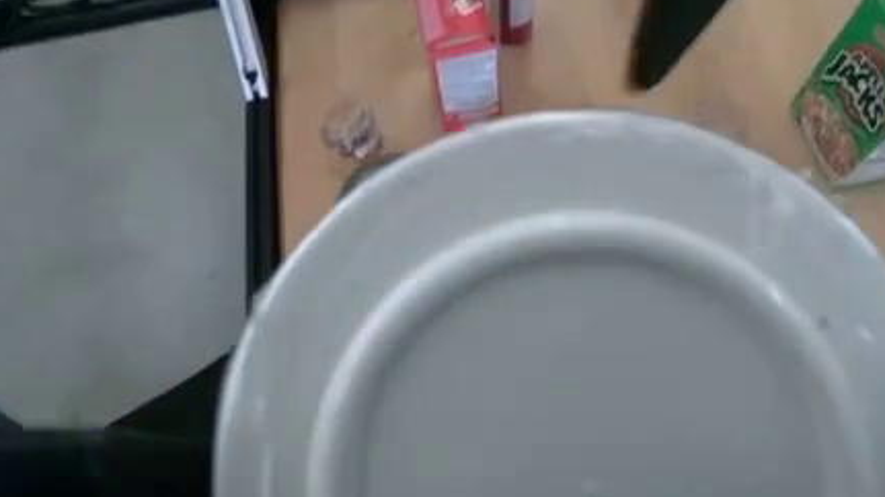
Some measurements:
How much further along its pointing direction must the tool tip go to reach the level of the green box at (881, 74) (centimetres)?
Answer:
Around 28.4cm
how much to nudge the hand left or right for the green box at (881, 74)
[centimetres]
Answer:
Right by 24.0cm
